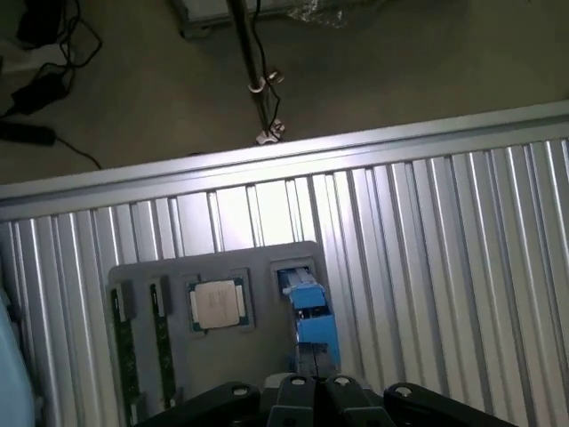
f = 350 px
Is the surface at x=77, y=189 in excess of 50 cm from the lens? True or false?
false
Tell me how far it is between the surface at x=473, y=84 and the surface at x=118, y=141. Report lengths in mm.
Just about 1232 mm.
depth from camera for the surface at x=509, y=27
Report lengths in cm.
About 120.3 cm.
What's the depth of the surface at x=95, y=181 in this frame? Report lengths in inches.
Close to 13.5 in.
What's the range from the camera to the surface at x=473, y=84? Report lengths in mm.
1186 mm, roughly.
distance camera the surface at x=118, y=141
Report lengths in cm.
That's 119.5 cm.
